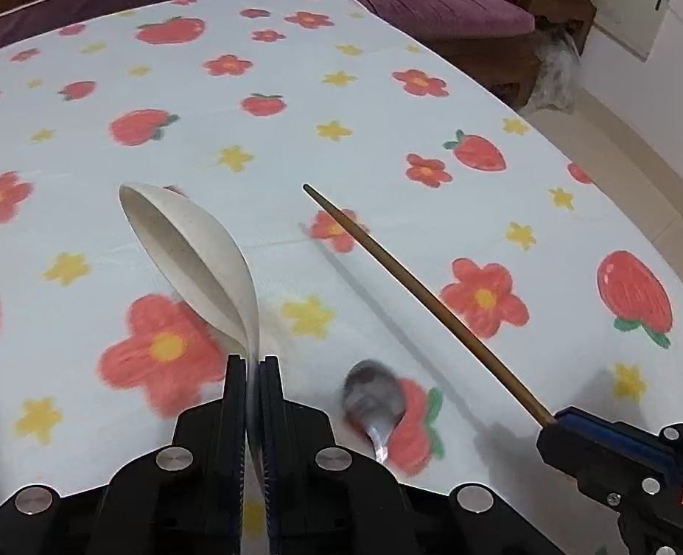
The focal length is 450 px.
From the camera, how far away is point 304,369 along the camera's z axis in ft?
0.72

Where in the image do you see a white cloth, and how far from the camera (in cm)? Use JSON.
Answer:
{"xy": [180, 88], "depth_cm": 35.0}

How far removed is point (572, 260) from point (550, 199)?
0.06 meters

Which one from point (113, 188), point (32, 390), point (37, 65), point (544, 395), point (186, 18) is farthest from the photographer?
point (186, 18)

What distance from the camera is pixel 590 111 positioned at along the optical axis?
1493mm

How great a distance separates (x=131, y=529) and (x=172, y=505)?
0.038 feet

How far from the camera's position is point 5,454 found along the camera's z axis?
16.0 centimetres

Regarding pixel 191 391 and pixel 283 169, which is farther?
pixel 283 169

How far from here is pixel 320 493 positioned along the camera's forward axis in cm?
7.6

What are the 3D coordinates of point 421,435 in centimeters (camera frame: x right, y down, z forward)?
(4.1, 7.6, 20.8)

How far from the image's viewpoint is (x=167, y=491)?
0.234ft

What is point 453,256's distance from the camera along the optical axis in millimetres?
279

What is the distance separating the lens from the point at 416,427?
21.0 centimetres

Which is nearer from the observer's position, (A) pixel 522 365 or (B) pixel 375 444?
(B) pixel 375 444

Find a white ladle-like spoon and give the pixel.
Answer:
[191, 254]

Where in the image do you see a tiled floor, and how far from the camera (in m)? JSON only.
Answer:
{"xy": [631, 181], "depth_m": 1.331}

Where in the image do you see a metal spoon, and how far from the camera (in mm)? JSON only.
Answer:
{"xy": [371, 402], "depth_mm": 208}

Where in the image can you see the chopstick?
(424, 297)

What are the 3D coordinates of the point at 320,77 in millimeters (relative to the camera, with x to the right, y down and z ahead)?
(-14, -182, 388)

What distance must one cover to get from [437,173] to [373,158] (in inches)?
1.93

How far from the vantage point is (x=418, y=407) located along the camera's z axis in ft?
0.71

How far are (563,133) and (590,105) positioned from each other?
0.849 ft
